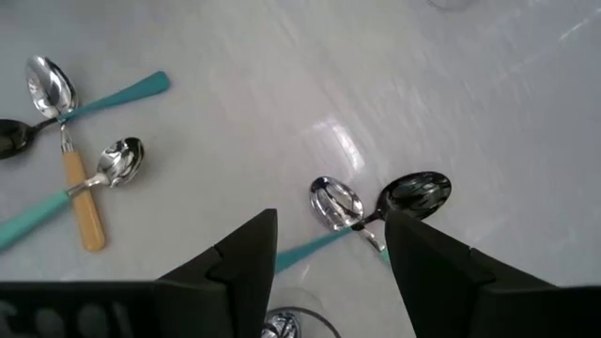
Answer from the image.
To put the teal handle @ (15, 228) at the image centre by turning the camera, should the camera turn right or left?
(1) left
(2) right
1
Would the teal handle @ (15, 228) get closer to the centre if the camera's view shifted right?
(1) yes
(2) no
2
